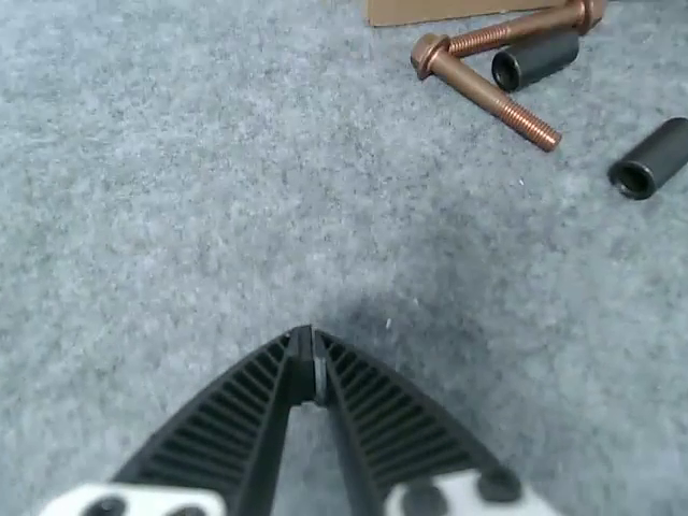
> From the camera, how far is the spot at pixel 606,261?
Roughly 18.3 cm.
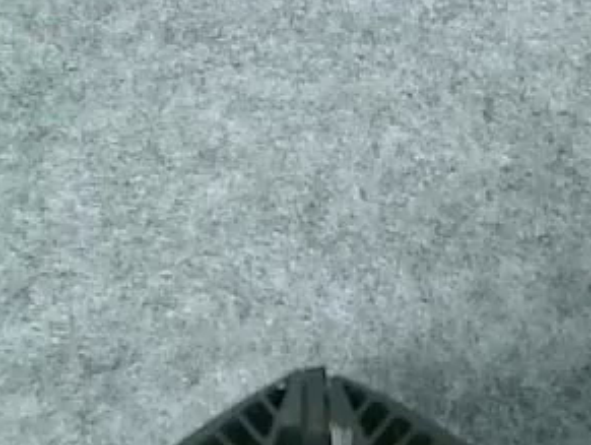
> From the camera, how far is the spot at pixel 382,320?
Roughly 18.1 cm.
